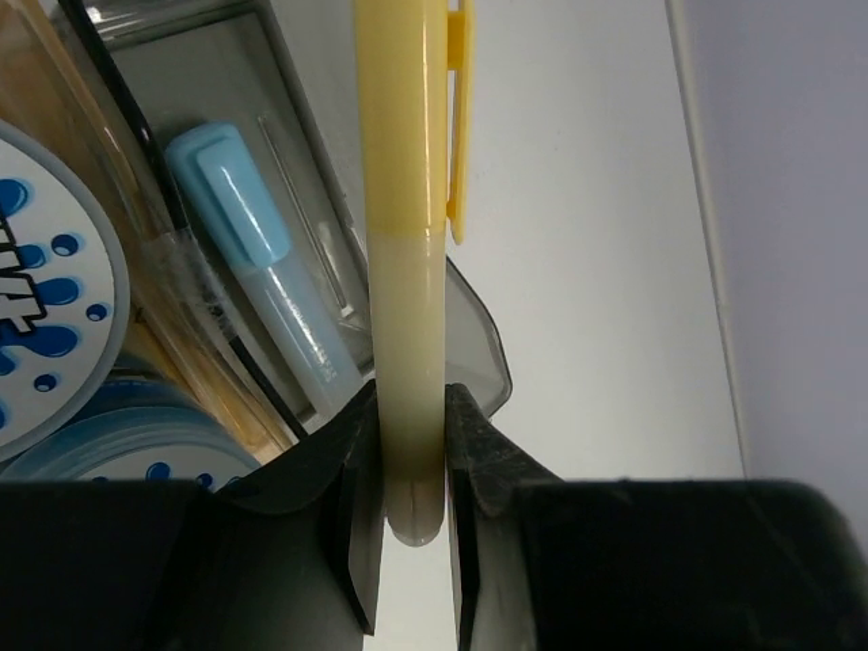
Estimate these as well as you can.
The gripper tips — how far from the yellow marker seen at (x=411, y=41) in m?
Answer:
0.10 metres, roughly.
